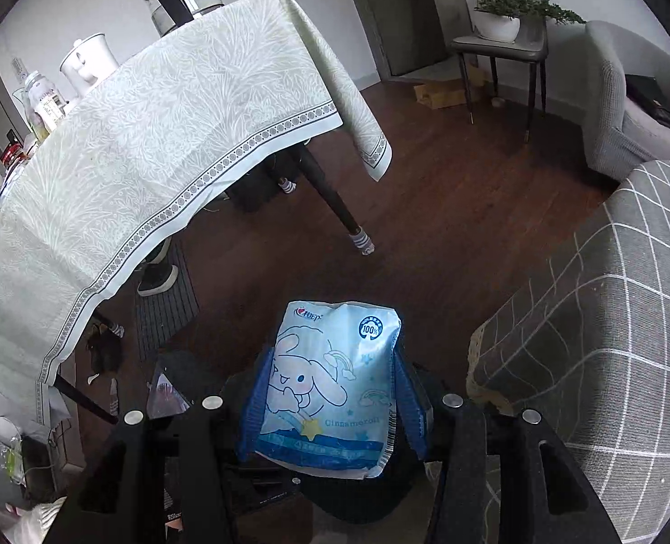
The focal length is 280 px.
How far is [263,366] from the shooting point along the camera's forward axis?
10.0 cm

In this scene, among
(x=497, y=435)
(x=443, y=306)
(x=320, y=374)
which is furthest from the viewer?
(x=443, y=306)

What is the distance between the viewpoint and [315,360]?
0.108 meters

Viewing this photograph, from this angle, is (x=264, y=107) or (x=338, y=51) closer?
(x=264, y=107)

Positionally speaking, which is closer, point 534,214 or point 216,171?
point 216,171

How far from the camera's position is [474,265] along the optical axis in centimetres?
68.9

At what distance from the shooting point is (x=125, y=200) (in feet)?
1.067

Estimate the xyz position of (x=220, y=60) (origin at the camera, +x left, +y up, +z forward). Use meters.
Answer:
(0.167, 0.312, 0.294)

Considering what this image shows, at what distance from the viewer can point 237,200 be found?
3.773 feet

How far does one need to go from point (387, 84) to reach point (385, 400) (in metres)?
2.253

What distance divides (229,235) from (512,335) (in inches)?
44.80

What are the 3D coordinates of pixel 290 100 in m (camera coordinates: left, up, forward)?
(0.071, 0.276, 0.382)

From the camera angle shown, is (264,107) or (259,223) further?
(259,223)

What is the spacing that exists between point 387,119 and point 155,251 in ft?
4.667

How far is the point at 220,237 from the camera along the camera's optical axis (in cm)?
115.2

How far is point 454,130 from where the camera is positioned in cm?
110.2

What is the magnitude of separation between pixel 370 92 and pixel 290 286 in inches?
65.40

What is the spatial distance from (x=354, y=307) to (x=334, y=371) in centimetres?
3.1

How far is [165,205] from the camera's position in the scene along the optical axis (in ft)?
1.181

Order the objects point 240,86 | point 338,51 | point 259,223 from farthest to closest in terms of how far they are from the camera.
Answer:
point 338,51 → point 259,223 → point 240,86

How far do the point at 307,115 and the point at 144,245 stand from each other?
347 millimetres

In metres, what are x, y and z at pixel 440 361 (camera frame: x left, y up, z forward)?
(-0.242, -0.203, 0.579)

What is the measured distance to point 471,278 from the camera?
670 millimetres
